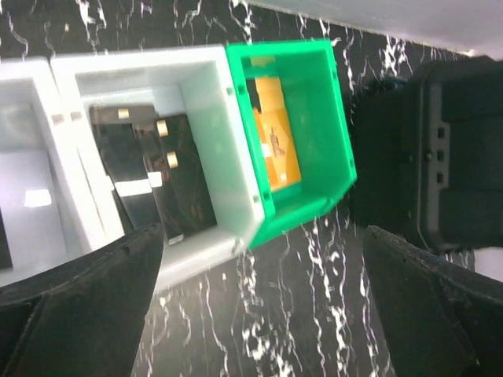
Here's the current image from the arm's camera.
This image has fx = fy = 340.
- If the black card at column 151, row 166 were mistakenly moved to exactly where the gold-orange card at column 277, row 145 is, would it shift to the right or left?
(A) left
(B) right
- B
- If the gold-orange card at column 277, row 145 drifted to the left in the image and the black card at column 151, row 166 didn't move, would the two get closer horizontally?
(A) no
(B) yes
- B
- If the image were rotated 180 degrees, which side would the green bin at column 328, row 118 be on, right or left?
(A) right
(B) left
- B
